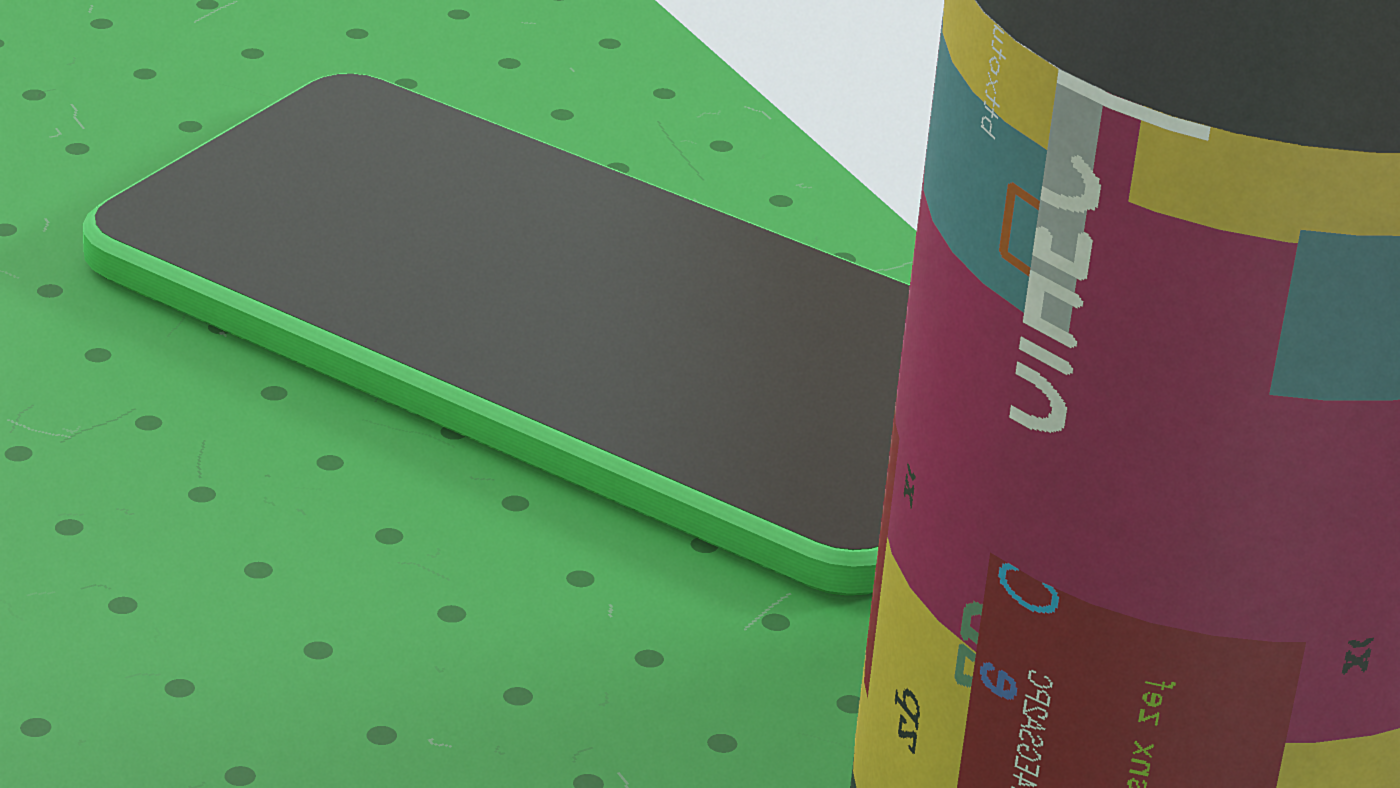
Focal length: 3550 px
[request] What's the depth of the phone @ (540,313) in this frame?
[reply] It's roughly 57.5 centimeters from the lens.
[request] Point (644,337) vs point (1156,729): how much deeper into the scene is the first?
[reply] Point (644,337) is farther by 18.8 centimeters.
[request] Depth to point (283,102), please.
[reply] Roughly 62.7 centimeters from the viewpoint.
